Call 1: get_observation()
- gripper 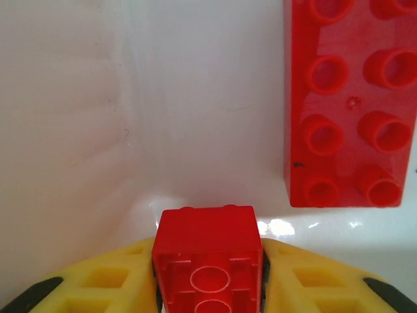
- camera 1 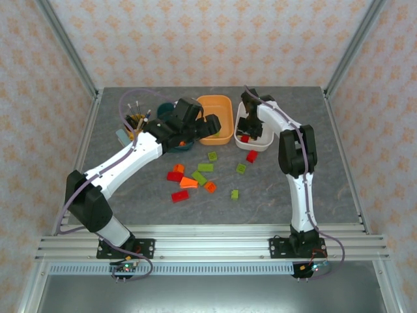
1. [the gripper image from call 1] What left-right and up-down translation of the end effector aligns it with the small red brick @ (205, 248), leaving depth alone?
left: 0.002 meters, up: 0.013 meters
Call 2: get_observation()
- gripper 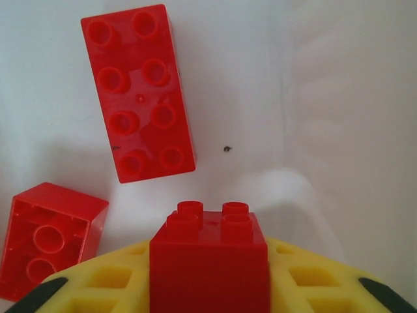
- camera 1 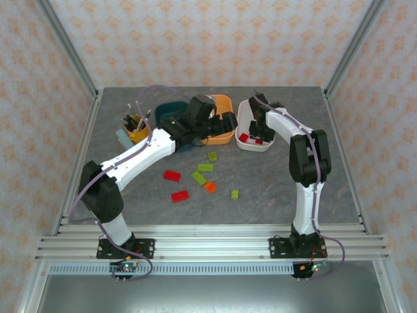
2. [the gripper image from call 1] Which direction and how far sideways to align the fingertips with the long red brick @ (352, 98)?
right: 0.038 meters
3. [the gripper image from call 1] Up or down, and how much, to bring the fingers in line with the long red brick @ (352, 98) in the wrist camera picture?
up: 0.056 meters
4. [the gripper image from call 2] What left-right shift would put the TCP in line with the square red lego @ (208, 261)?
left: 0.001 meters
